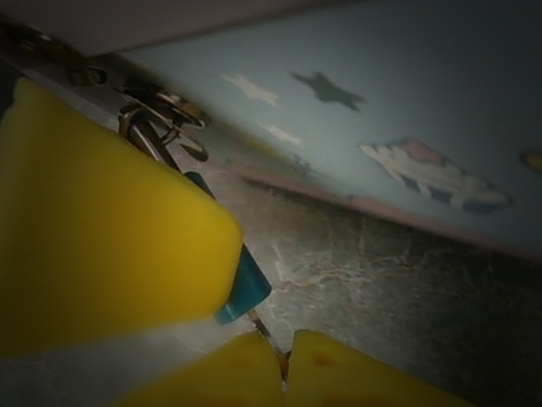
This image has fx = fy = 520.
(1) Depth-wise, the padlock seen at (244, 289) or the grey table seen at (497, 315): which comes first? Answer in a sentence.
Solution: Looking at the padlock seen at (244, 289) and the grey table seen at (497, 315), the camera sits closer to the padlock.
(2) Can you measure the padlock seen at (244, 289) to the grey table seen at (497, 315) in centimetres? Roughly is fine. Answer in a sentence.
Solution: Measured in 3D, the distance from the padlock seen at (244, 289) to the grey table seen at (497, 315) is 6 cm.
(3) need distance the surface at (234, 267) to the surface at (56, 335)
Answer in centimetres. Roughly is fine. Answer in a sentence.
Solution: The distance separating the surface at (234, 267) and the surface at (56, 335) is roughly 3 cm.
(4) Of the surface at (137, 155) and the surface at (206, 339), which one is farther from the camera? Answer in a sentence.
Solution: Between the surface at (206, 339) and the surface at (137, 155), the one lying at greater depth is the surface at (206, 339).
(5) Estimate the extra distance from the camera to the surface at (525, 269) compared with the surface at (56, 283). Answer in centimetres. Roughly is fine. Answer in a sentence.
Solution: Along the optical axis, the surface at (525, 269) is offset behind the surface at (56, 283) by 4 cm.
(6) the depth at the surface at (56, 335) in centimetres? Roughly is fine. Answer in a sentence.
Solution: From where the picture was taken, the surface at (56, 335) is about 7 cm away.
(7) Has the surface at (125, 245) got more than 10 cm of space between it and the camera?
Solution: No
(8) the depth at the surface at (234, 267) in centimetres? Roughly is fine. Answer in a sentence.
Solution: The surface at (234, 267) lies at roughly 8 cm from the camera.
